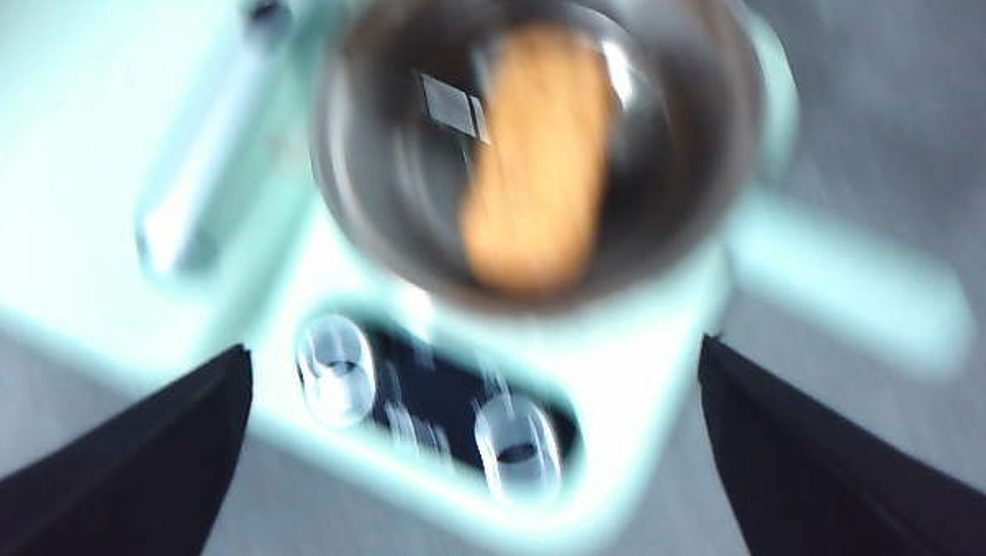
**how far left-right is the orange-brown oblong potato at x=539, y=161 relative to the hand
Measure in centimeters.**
Right by 2.2 cm

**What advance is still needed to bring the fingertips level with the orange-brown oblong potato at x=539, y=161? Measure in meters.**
About 0.137 m

